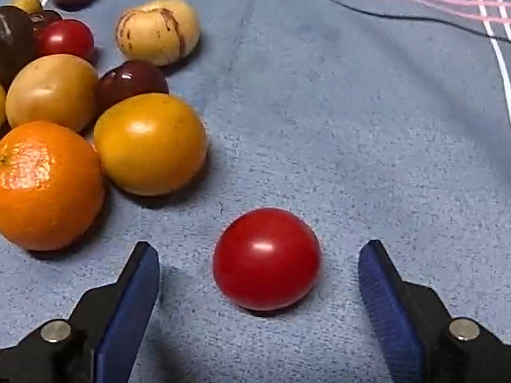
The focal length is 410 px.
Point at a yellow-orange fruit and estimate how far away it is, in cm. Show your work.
Pixel: (150, 144)
Edges: (101, 163), (203, 125)
Apparent size = √((203 − 101)² + (163 − 125)²) = 109 px
Physical size ≈ 3.8 cm
Depth = focal length × physical size / apparent size = 410 × 3.8 / 109 = 14.3 cm
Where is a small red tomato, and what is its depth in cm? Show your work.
Pixel: (267, 261)
Edges: (229, 299), (305, 223)
Apparent size = √((305 − 229)² + (299 − 223)²) = 107 px
Physical size ≈ 3.1 cm
Depth = focal length × physical size / apparent size = 410 × 3.1 / 107 = 11.9 cm
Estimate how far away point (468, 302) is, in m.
0.12
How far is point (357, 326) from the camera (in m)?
0.12
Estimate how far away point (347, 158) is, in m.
0.16
